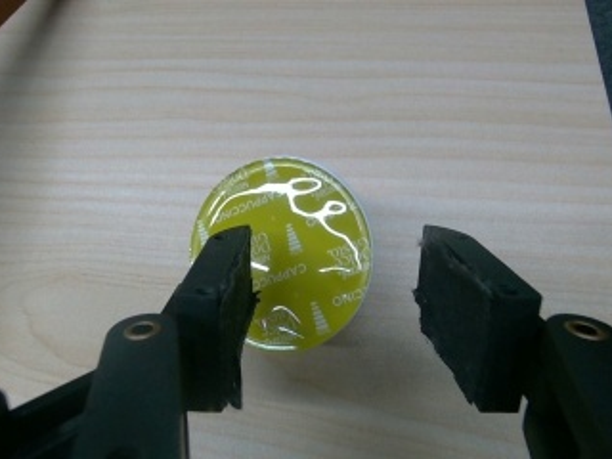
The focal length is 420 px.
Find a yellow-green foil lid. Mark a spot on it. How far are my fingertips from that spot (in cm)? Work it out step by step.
Where the fingertips would meet: at (332, 261), depth ≈ 11.2 cm
Yellow-green foil lid: at (282, 196), depth ≈ 9.1 cm
Ahead = object depth - fingertip depth = 9.1 - 11.2 = -2.1 cm
Right of the fingertips ≈ -1.3 cm
Down from the fingertips ≈ -1.6 cm
Total distance = √(ahead² + right² + down²) = √((-2.1)² + (-1.3)² + (-1.6)²) = 2.9 cm
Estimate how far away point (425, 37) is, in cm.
18.2
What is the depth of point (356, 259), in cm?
8.8
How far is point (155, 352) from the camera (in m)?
0.061
